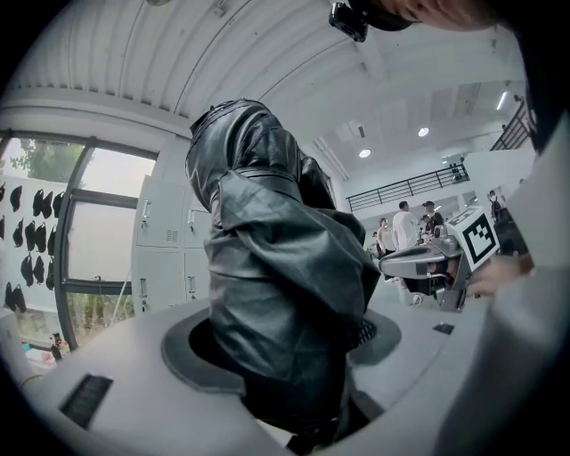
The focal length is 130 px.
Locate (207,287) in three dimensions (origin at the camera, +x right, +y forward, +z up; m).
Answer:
(-0.520, 0.794, -0.402)

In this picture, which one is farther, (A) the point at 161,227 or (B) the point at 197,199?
(B) the point at 197,199

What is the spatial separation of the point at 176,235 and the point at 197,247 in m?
0.154

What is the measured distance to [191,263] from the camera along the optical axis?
758mm

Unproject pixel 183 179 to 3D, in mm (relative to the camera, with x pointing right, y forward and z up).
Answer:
(-1056, 1169, 508)

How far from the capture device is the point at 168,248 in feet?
2.181

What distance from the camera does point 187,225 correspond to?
0.787 metres

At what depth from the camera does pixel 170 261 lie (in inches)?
25.85

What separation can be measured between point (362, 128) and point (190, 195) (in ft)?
17.905

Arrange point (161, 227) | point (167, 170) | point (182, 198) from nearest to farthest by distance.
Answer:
point (161, 227)
point (182, 198)
point (167, 170)

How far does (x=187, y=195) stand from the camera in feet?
2.674

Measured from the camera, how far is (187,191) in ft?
2.686

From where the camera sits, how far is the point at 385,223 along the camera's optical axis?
3060mm

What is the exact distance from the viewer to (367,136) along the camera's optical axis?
3961 mm

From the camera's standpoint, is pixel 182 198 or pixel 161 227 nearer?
pixel 161 227

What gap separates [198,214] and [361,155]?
647.9cm

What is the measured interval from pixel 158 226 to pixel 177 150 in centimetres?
108.2

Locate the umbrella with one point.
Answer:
(277,286)
